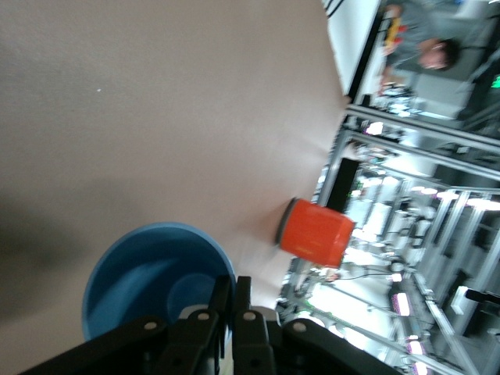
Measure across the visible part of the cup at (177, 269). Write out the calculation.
True size ≈ 7.4 cm
Edge pixels: (86, 289), (227, 259)
Size in pixels = sqrt((227 - 86)^2 + (289 - 259)^2) = 144 px
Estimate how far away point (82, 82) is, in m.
0.202
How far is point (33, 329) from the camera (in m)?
0.231
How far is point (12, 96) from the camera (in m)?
0.168
